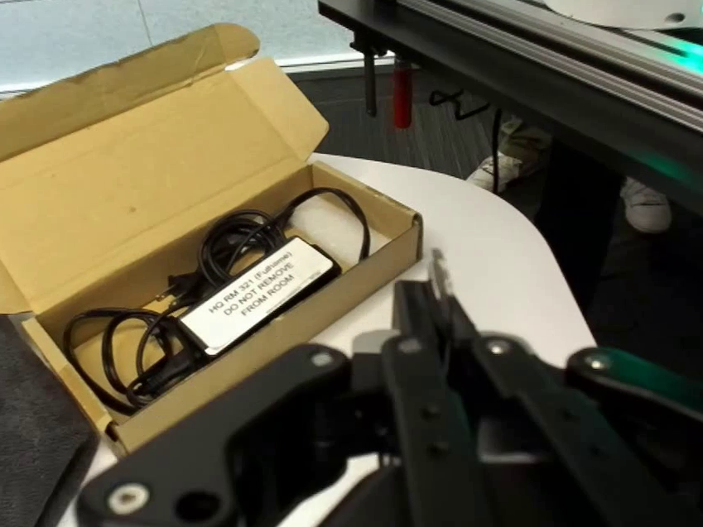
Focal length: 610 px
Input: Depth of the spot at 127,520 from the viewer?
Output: Close to 8.0 centimetres.
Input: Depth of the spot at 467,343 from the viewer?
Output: Close to 13.4 centimetres.
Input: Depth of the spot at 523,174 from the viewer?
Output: Close to 184.7 centimetres.
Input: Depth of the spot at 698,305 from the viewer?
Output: Close to 144.6 centimetres.
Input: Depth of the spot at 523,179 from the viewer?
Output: Close to 184.8 centimetres.
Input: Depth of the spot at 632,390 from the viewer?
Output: Close to 11.5 centimetres.
